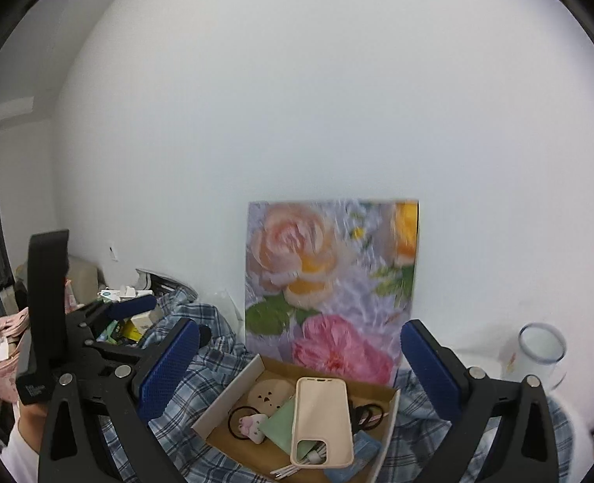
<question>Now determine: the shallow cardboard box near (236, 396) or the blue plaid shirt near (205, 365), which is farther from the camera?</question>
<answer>blue plaid shirt</answer>
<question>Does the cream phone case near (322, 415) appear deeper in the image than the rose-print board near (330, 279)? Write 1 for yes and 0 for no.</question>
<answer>0</answer>
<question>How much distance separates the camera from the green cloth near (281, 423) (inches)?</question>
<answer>9.5</answer>
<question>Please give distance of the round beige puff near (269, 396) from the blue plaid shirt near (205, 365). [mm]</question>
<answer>138</answer>
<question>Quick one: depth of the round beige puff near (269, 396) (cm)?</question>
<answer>31.1</answer>
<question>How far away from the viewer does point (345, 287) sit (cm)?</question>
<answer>35.2</answer>
